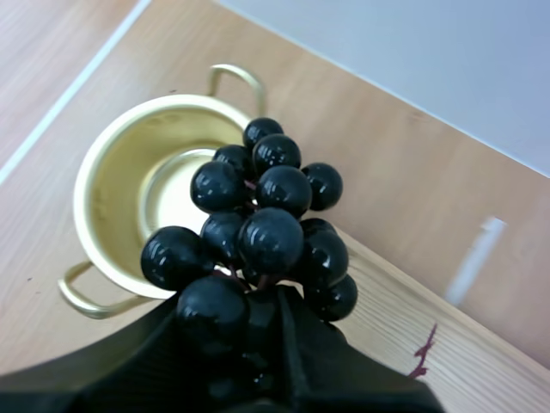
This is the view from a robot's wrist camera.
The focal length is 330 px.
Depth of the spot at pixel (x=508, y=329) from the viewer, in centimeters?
27.8 centimeters
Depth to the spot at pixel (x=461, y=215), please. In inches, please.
11.9 inches
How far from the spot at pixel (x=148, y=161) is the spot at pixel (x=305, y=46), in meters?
0.206 meters
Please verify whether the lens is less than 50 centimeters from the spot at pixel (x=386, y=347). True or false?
True
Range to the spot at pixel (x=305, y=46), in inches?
14.1 inches
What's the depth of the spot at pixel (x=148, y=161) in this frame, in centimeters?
30.7 centimeters
